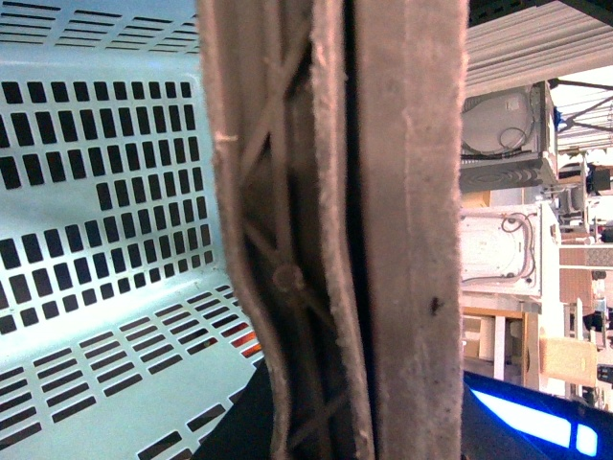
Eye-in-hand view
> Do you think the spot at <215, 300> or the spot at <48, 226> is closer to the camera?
The spot at <48, 226>
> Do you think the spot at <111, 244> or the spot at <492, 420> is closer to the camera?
The spot at <492, 420>
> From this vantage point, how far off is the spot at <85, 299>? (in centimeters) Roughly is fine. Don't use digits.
Eighteen centimetres
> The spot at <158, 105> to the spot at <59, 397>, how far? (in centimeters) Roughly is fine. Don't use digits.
Sixteen centimetres
